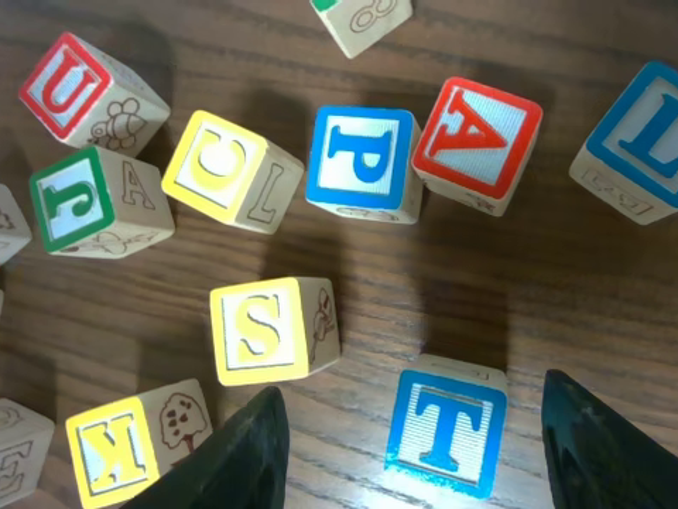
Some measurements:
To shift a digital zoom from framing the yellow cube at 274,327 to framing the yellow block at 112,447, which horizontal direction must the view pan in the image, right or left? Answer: Left.
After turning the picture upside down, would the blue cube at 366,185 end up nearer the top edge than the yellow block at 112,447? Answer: No.
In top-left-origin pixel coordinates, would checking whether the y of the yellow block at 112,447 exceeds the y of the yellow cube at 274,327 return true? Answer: Yes.
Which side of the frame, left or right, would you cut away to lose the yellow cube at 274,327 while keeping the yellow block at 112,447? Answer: Right.
